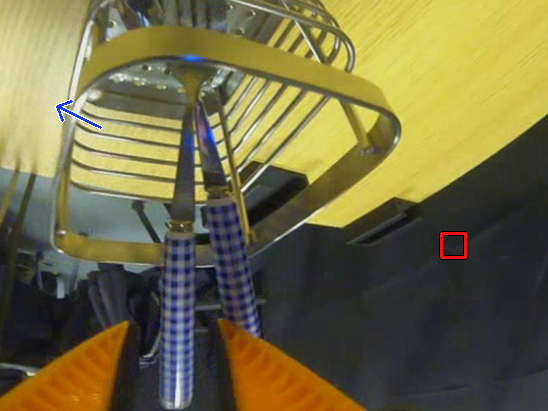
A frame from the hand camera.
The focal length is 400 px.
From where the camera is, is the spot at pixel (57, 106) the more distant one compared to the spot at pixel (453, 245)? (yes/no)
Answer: no
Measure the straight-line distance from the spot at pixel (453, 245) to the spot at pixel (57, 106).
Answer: approx. 23.7 inches
